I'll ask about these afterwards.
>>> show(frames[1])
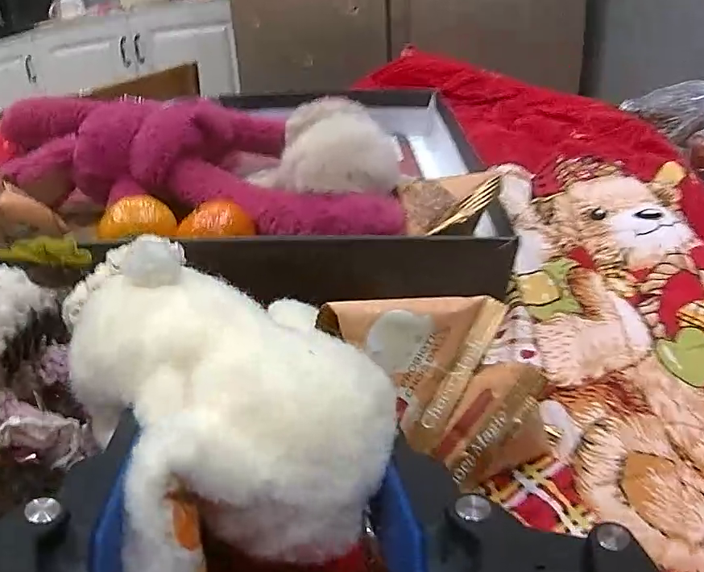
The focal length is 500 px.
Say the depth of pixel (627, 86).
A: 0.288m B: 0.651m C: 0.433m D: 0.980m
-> D: 0.980m
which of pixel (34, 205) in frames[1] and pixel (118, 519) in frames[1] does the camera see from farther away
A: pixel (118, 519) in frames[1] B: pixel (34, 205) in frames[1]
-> B: pixel (34, 205) in frames[1]
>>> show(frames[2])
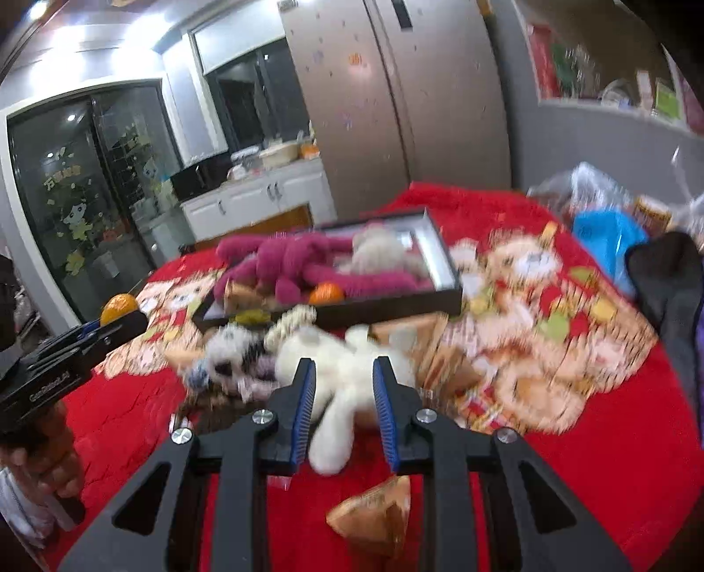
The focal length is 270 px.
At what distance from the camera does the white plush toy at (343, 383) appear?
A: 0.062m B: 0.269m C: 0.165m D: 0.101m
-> C: 0.165m
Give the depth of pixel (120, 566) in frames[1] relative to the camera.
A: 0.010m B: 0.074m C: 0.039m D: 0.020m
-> B: 0.074m
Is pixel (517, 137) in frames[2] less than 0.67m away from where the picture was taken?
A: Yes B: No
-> B: No
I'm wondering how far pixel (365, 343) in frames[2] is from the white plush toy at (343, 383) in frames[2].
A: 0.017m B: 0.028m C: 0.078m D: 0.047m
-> D: 0.047m
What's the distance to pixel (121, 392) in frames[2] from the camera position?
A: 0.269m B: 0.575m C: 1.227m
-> A: 0.269m
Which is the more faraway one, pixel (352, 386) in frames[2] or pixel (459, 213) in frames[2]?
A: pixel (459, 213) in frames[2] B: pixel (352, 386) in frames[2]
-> A: pixel (459, 213) in frames[2]
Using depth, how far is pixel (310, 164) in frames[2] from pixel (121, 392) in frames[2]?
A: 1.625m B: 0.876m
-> A: 1.625m
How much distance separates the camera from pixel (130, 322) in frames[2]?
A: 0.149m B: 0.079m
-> A: 0.149m
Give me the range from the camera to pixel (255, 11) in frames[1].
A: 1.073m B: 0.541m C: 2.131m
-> A: 1.073m
